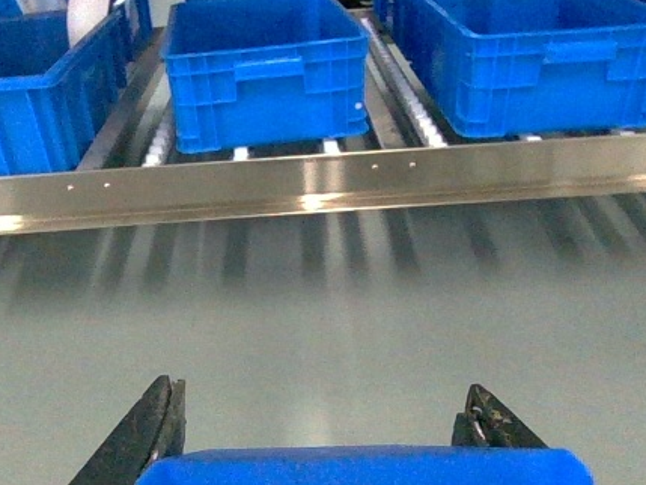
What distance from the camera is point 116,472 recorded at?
0.07 m

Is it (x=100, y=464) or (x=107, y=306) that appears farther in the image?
(x=107, y=306)

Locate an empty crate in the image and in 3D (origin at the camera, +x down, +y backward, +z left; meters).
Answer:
[268,73], at (-0.260, -0.929, 0.084)

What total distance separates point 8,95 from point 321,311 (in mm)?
672

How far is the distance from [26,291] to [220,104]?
0.65 m

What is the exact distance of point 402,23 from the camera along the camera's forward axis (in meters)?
1.37

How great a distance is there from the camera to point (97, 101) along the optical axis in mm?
1071

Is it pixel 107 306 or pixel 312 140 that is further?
pixel 107 306

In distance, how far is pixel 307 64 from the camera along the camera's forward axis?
37.33 inches

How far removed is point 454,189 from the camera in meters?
0.98

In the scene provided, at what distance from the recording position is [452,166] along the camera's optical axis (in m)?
0.96

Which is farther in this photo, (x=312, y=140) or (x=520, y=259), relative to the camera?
(x=520, y=259)

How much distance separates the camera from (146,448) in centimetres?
7.8

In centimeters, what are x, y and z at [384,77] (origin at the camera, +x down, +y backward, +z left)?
(-37.2, -138.4, -13.6)

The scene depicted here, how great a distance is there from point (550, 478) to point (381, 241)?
129.8cm

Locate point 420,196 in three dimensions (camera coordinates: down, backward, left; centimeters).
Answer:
(-7.3, -98.2, -15.3)

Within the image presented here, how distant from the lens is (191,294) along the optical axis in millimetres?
1244

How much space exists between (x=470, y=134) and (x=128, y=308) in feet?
2.41
